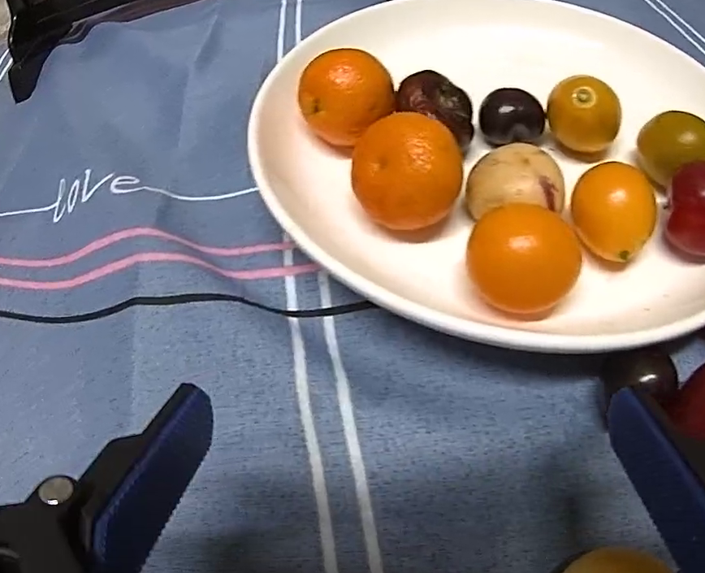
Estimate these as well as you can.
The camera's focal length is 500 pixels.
### depth from camera for pixel x=473, y=347
Measure in m. Leave out the unit.
0.176

### What is the direct line distance between pixel x=167, y=29 and pixel x=418, y=226 in m? Leave out the unit.
0.308

### Does pixel x=167, y=29 or pixel x=418, y=226 sit farther from the camera?
pixel x=167, y=29

### How far from the camera would you say pixel x=404, y=29 is in m? Leave out the unit.
0.269

